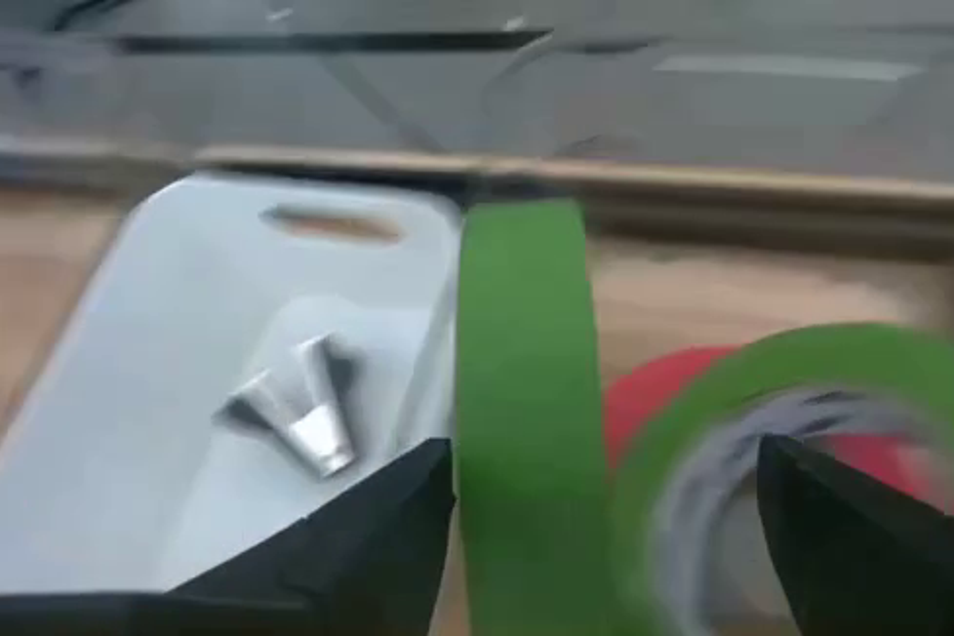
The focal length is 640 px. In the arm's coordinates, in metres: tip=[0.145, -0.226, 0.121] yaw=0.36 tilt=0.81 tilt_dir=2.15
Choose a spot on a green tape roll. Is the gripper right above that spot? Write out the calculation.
Green tape roll: pixel (523, 439)
Spot straight below the gripper: (650, 537)
Error right in the image ≈ -0.012 m
Error up in the image ≈ 0.000 m
Image right, in the arm's axes = (cos(yaw), sin(yaw)) = (cos(0.36), sin(0.36)) = (0.936, 0.352)
Image up, in the arm's axes = (-sin(yaw), cos(yaw)) = (-0.352, 0.936)
Move = error right · image right + error up · image up = -0.012 · (0.936, 0.352) + 0.000 · (-0.352, 0.936) = (-0.011, -0.004) m
Target = tip + move = (0.145, -0.226) + (-0.011, -0.004) = (0.134, -0.230) m
Distance to move = √((-0.011)² + (-0.004)²) = 0.012 m
Lined up (within 0.02 m)? 0.012 < 0.02, so yes
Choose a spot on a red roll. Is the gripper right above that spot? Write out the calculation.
Red roll: pixel (635, 395)
Spot straight below the gripper: (650, 537)
Error right in the image ≈ -0.004 m
Error up in the image ≈ 0.049 m
Image right, in the arm's axes = (cos(yaw), sin(yaw)) = (cos(0.36), sin(0.36)) = (0.936, 0.352)
Image up, in the arm's axes = (-sin(yaw), cos(yaw)) = (-0.352, 0.936)
Move = error right · image right + error up · image up = -0.004 · (0.936, 0.352) + 0.049 · (-0.352, 0.936) = (-0.021, 0.044) m
Target = tip + move = (0.145, -0.226) + (-0.021, 0.044) = (0.124, -0.182) m
Distance to move = √((-0.021)² + 0.044²) = 0.049 m
Lined up (within 0.02 m)? 0.049 ≥ 0.02, so no
